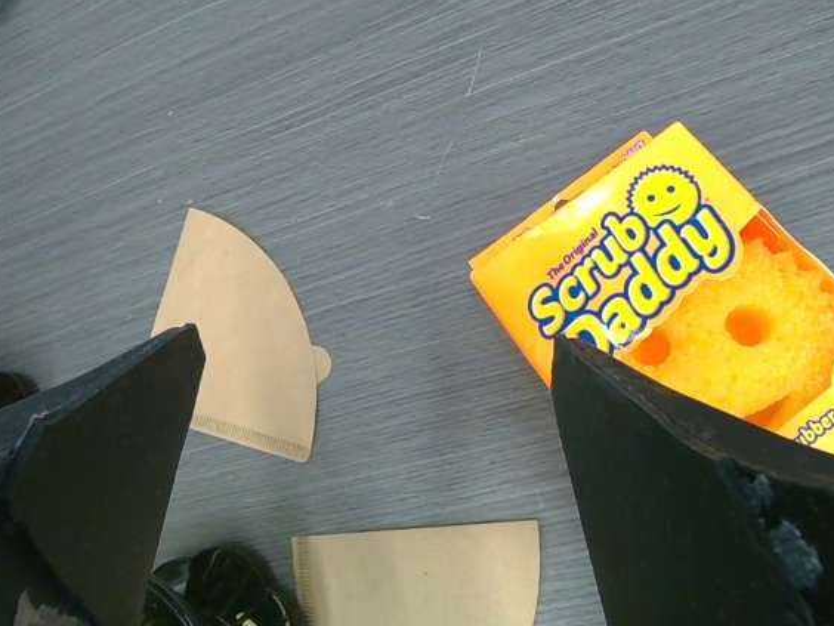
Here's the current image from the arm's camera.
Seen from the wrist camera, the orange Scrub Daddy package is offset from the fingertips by 0.105 m to the right.
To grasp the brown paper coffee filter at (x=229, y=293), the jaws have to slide left.
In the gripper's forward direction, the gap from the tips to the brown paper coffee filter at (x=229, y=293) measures 0.134 m.
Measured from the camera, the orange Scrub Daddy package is 0.243 m away.
